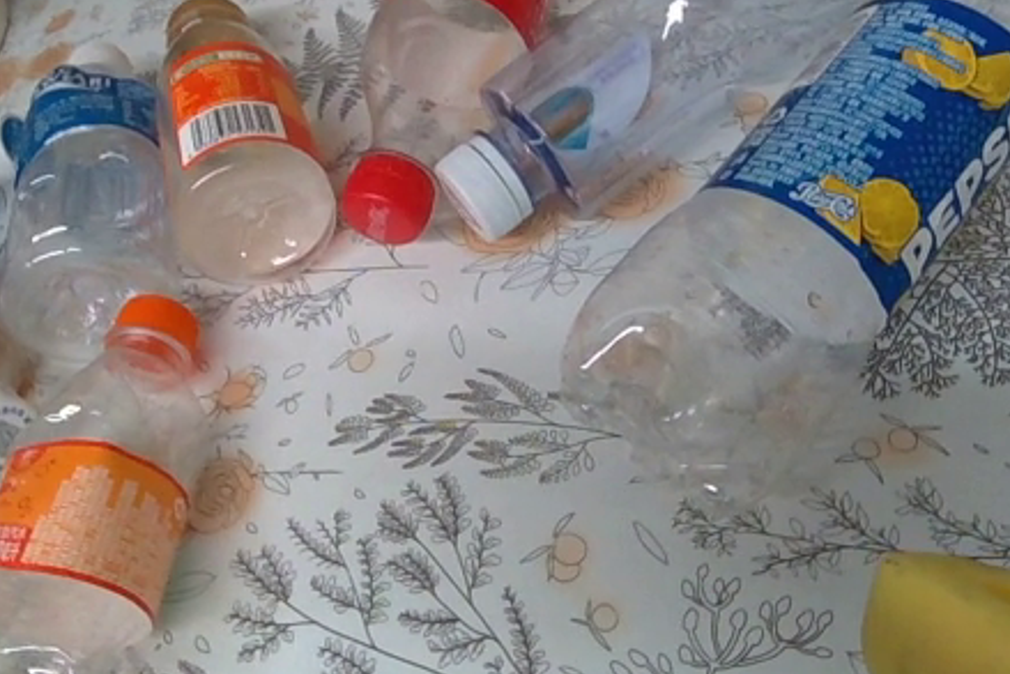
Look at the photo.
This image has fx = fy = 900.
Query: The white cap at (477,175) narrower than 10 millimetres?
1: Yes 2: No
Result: 2
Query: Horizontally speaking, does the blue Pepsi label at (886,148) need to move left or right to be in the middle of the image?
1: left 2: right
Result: 1
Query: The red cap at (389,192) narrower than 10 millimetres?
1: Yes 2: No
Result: 2
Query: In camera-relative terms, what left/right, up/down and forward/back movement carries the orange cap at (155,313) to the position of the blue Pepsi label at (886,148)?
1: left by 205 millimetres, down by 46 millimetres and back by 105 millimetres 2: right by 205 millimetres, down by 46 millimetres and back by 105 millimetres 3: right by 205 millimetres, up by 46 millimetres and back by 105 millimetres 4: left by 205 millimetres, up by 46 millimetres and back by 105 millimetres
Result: 3
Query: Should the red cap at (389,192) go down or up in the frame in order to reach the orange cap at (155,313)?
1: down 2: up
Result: 1
